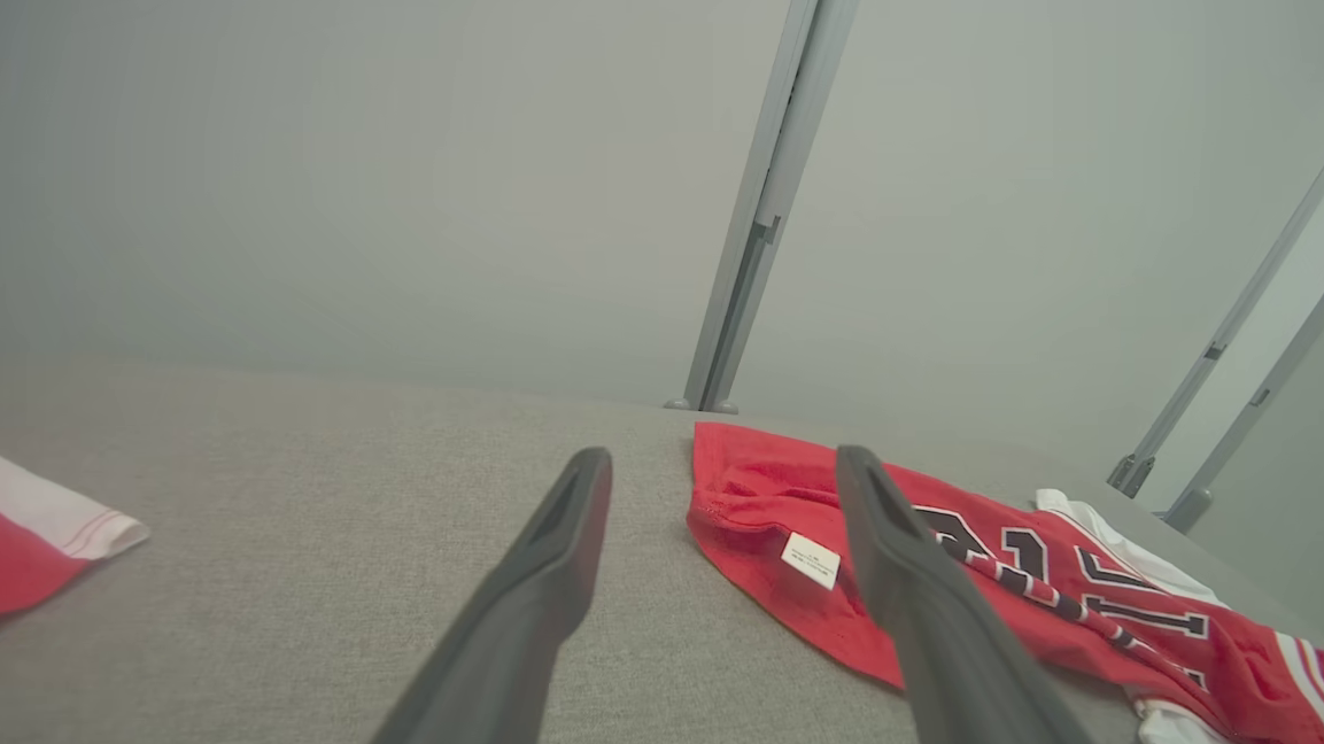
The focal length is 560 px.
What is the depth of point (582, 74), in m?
0.543
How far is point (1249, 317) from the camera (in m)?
1.030
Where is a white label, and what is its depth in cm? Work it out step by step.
Location: (811, 557)
Edge pixels: (785, 547), (836, 573)
Apparent span = √((836 - 785)² + (573 - 547)²) = 57 px
True span ≈ 2.6 cm
Depth = focal length · true span / apparent span = 560 · 2.6 / 57 = 25.5 cm
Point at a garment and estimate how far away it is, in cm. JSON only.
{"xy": [1107, 612], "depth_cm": 29.3}
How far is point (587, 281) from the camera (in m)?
0.645
